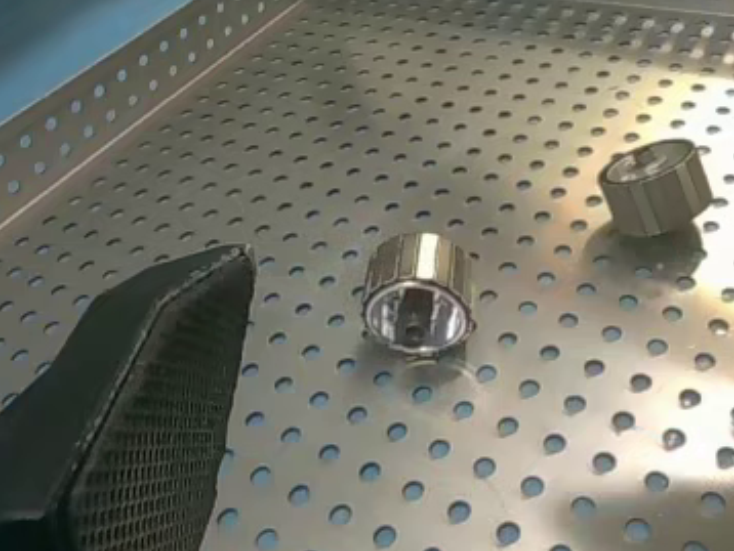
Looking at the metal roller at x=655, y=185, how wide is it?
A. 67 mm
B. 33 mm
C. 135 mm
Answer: B. 33 mm
